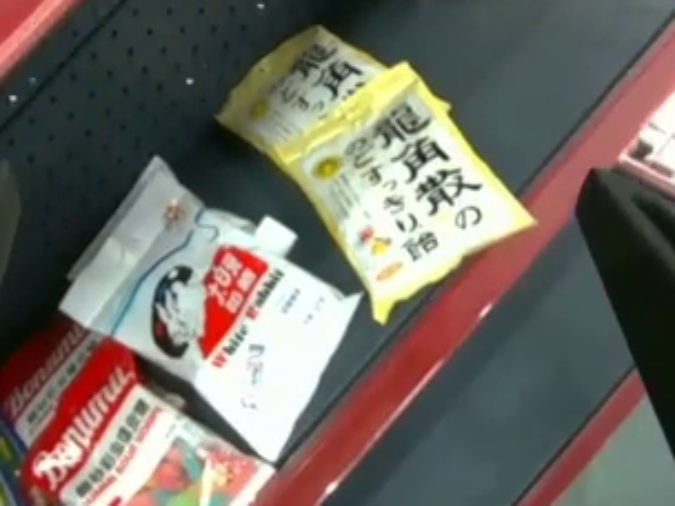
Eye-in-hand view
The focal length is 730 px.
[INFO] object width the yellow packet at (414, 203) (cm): 12.4
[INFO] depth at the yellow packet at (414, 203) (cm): 55.5
